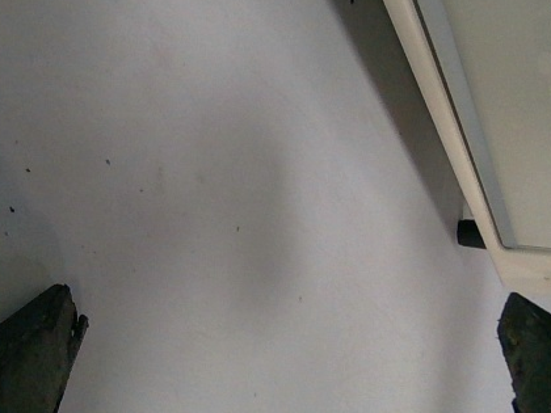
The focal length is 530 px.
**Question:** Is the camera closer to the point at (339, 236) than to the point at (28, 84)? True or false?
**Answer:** False.

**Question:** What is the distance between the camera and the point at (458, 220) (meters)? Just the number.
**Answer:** 0.347

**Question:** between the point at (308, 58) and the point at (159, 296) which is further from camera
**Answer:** point at (308, 58)

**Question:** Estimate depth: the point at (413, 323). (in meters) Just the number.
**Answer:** 0.284

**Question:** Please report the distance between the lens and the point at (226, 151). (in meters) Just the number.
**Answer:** 0.139

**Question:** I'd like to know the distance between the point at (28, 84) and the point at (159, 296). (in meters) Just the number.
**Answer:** 0.055

